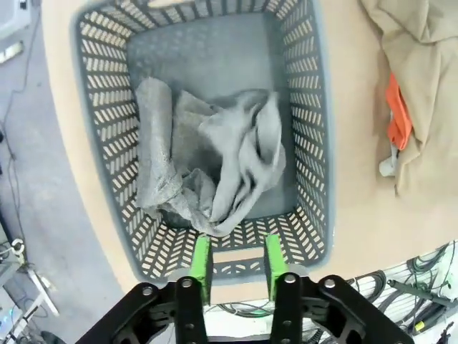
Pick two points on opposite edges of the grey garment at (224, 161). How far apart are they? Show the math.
True size ≈ 16.7 cm
Edges: (140, 151), (282, 169)
Size in the image = √((282 − 140)² + (169 − 151)²) = 143 px
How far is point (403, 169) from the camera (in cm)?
29.8
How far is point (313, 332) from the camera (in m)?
0.67
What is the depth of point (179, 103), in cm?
29.7
